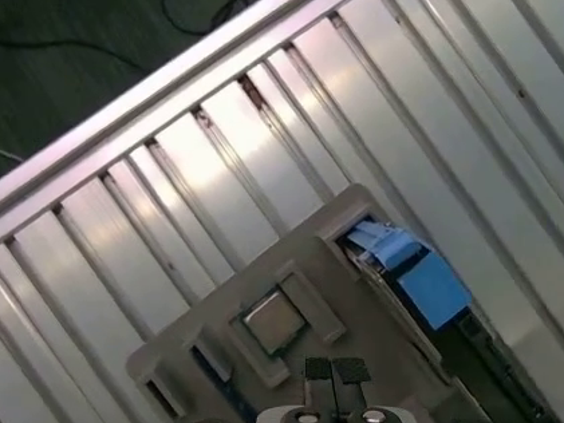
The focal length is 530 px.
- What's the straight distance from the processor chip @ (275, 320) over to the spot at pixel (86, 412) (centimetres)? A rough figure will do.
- 15 cm
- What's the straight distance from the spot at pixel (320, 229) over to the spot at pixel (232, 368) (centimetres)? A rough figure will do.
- 11 cm
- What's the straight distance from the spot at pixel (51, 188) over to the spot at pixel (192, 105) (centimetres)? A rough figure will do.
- 11 cm
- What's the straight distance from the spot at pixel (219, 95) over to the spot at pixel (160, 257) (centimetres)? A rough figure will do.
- 12 cm
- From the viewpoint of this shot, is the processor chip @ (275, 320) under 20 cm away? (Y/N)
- N
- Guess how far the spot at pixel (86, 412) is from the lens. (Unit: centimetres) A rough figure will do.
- 38 cm
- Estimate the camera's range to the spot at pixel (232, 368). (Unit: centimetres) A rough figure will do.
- 37 cm
